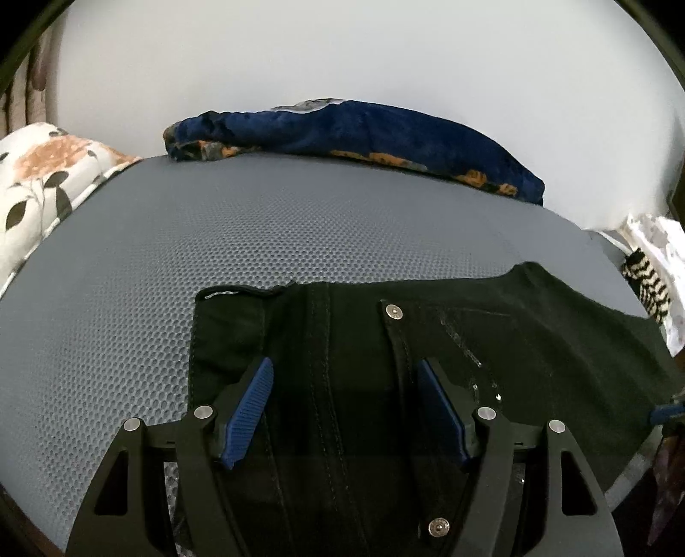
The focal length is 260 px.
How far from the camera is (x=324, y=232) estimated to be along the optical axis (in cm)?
25.4

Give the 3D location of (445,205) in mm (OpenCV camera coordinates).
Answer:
(152, -127, 361)

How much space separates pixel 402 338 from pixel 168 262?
20.0 centimetres

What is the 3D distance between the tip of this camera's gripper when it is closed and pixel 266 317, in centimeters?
5.2

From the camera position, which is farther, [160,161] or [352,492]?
[160,161]

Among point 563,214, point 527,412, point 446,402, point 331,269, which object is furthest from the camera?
point 563,214

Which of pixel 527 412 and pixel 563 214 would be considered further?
pixel 563 214

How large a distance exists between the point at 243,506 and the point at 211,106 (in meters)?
0.620

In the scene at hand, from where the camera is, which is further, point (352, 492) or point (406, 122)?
point (406, 122)

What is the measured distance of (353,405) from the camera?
0.115 meters

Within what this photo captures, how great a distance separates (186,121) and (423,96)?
0.472 m

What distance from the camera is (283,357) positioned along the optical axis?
13.1cm

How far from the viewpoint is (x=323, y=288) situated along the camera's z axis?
0.565 ft

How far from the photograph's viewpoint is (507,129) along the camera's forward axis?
45.5cm

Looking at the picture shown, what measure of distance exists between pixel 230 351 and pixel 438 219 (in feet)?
0.962

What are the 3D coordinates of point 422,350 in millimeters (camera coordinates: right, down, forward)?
(46, 35, 145)

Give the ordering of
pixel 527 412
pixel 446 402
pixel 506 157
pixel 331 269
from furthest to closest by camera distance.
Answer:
pixel 506 157
pixel 331 269
pixel 527 412
pixel 446 402

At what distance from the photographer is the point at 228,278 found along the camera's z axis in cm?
19.2

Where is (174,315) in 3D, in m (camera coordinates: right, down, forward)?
(-0.120, 0.018, 0.159)

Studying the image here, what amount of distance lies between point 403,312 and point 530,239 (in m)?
0.339

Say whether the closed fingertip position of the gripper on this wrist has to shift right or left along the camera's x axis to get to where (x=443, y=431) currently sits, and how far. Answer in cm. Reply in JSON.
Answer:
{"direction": "right", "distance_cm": 3.4}

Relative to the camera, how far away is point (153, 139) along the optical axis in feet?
1.361

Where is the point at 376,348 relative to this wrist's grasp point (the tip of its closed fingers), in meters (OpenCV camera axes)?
(0.018, -0.003, 0.009)

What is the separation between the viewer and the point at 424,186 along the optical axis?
1.321 feet

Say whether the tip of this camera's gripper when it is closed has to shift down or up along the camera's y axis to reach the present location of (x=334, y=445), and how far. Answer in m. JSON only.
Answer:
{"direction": "down", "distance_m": 0.033}

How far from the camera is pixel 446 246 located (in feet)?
0.900

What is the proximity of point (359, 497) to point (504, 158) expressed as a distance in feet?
2.003
